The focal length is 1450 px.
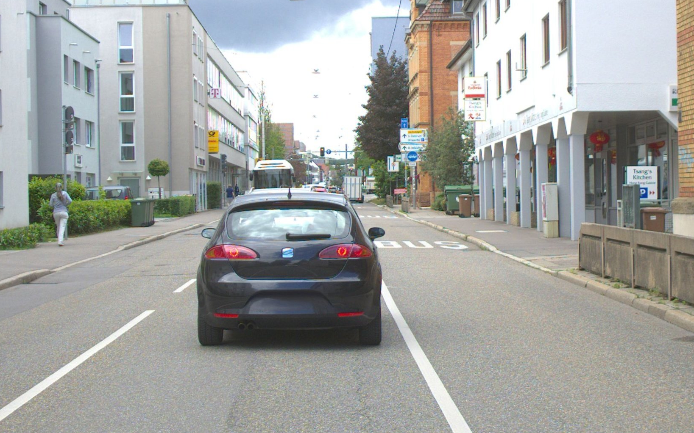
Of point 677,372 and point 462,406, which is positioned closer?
point 462,406

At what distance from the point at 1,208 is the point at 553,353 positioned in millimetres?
41058

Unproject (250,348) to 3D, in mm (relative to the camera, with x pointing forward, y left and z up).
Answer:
(13574, 897, -1231)

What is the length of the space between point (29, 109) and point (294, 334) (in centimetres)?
4580

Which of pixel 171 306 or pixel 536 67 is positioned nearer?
pixel 171 306

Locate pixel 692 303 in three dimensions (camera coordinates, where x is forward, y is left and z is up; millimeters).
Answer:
(17188, -4083, -1019)

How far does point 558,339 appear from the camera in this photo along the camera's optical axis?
577 inches

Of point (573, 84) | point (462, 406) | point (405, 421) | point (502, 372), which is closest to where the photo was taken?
point (405, 421)

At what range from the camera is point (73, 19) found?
66.6m

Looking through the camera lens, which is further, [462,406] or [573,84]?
[573,84]

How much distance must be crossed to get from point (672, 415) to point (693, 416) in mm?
138

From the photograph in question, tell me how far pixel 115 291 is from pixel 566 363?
10.5 m

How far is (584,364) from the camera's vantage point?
493 inches

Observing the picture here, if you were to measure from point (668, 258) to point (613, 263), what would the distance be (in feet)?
12.0

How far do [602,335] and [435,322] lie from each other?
6.84 feet

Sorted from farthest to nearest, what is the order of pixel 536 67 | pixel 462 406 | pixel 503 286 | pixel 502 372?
pixel 536 67, pixel 503 286, pixel 502 372, pixel 462 406

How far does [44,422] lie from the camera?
30.9ft

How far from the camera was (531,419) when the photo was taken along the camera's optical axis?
965 centimetres

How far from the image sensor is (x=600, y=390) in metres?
10.9

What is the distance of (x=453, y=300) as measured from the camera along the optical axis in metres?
19.4

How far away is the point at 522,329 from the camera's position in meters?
15.7

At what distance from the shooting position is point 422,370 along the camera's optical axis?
11944mm

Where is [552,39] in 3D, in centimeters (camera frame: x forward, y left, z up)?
(4104, -581, 498)
